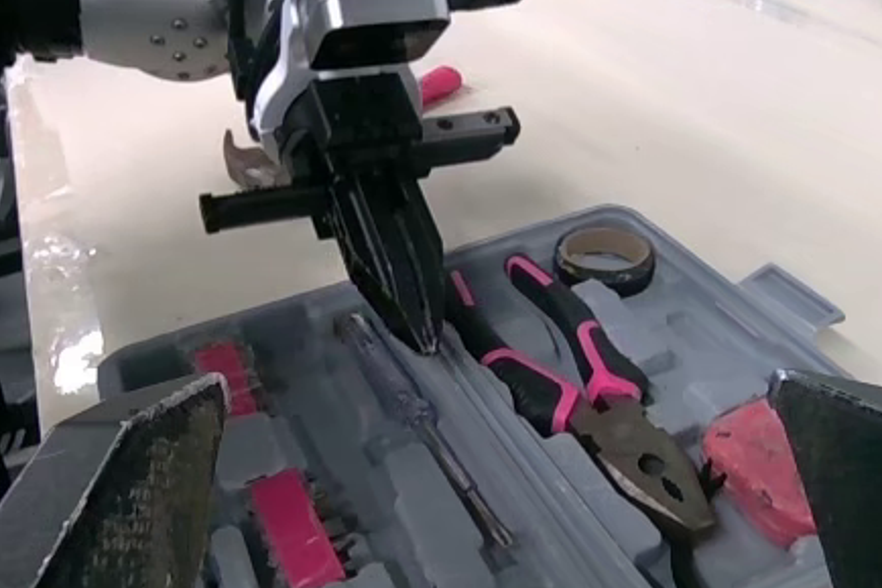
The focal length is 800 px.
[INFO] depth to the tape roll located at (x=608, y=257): 34.8 cm
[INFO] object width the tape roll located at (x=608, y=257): 4.1 cm
